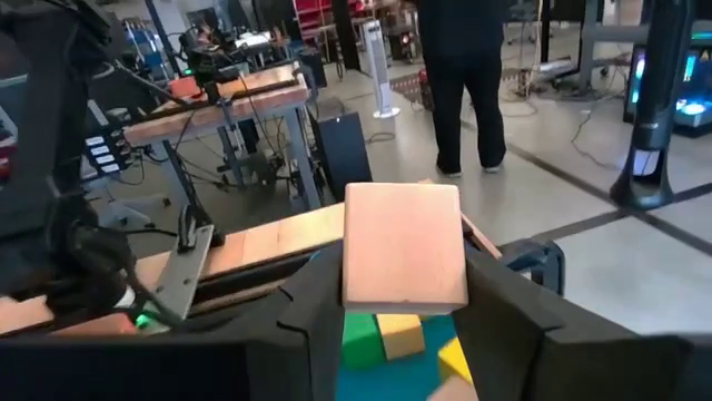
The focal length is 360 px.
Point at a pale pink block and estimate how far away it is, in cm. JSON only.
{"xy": [403, 245], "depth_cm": 9.2}
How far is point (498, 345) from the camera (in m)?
0.073
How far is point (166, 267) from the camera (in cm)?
42.8
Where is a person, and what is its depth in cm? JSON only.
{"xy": [467, 77], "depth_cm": 193.3}
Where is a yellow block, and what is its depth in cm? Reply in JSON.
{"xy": [399, 330], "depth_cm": 26.3}
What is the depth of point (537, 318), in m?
0.063
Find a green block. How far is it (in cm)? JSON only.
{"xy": [358, 339], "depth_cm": 26.6}
